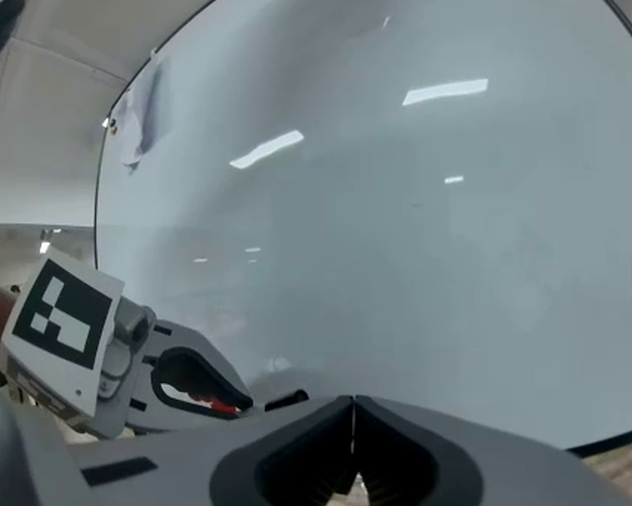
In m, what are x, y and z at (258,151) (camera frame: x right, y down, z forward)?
(-0.066, -0.114, 0.248)

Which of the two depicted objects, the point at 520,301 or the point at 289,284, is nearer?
the point at 520,301

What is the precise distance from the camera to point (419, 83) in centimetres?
17.1

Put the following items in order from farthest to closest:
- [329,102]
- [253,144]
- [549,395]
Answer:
[253,144], [329,102], [549,395]

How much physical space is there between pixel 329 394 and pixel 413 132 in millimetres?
257

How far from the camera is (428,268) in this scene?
16.2cm

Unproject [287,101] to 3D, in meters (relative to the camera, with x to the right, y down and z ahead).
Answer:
(-0.035, -0.170, 0.235)

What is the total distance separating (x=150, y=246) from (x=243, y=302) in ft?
0.829

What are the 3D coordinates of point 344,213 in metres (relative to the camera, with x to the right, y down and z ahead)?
(0.024, -0.035, 0.197)

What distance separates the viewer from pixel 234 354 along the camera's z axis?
0.840ft

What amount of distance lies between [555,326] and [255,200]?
0.307 meters

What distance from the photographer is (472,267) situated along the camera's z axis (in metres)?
0.146

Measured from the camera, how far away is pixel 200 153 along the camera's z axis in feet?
0.991

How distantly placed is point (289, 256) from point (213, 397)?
0.506ft

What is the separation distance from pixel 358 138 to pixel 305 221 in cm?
9.1

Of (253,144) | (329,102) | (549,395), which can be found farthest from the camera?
(253,144)

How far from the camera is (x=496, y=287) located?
0.136 metres

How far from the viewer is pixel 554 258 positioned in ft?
0.378

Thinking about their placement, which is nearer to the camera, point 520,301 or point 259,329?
point 520,301

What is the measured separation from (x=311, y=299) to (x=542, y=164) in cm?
23.4

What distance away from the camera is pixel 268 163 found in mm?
240

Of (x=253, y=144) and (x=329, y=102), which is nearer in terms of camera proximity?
(x=329, y=102)

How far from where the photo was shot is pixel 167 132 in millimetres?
360
